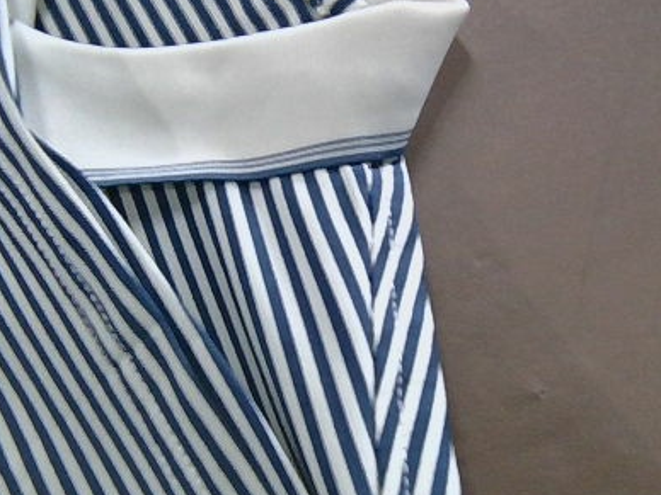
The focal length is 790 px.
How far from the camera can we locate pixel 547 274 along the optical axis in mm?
195

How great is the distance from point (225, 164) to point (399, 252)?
1.99 inches

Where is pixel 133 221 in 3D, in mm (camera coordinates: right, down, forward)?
(-51, -7, 208)

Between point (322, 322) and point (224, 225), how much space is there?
3.6 centimetres

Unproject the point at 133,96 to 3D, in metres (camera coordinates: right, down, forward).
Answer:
(-0.053, -0.041, 0.217)

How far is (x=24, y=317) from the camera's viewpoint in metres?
0.202

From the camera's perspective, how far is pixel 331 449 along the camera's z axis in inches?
6.95

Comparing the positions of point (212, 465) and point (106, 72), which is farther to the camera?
point (106, 72)

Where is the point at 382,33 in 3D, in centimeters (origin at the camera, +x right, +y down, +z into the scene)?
(1.3, -5.3, 20.0)

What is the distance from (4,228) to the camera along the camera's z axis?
20.8 centimetres

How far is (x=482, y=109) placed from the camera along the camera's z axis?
0.683 feet

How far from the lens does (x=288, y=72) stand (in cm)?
20.6

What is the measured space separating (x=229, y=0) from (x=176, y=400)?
110mm

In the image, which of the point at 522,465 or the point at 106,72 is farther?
the point at 106,72

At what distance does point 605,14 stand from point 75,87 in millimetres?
143

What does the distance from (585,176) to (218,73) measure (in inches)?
3.88

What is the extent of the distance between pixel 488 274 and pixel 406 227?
24 mm

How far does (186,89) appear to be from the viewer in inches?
8.42

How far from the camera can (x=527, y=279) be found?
7.71 inches

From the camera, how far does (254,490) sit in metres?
0.181
